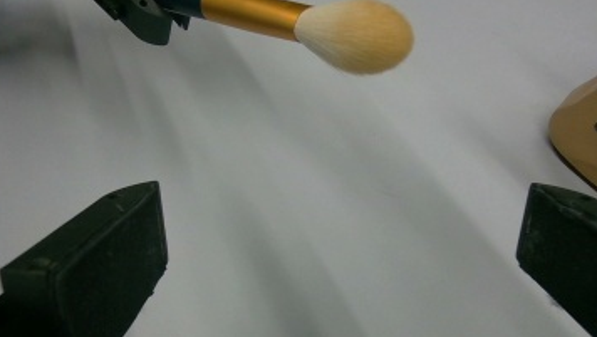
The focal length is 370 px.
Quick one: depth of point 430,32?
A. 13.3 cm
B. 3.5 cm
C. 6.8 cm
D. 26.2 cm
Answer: D
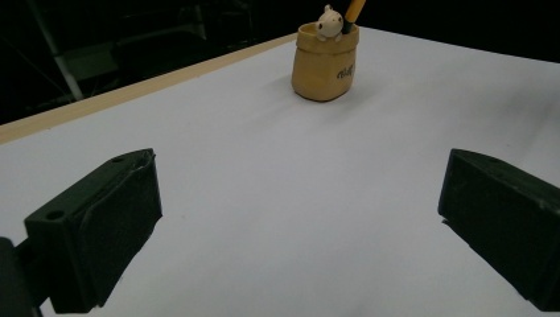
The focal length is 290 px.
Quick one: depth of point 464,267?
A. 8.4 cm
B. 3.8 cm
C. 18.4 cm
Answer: C
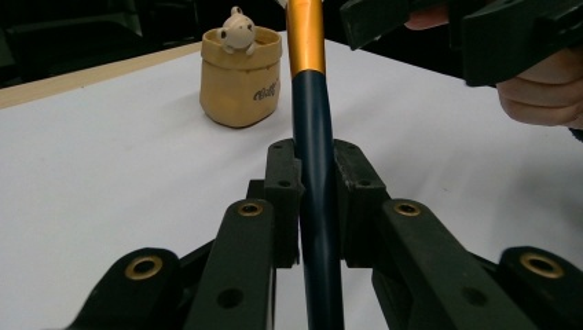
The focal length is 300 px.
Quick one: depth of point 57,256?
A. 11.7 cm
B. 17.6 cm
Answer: B
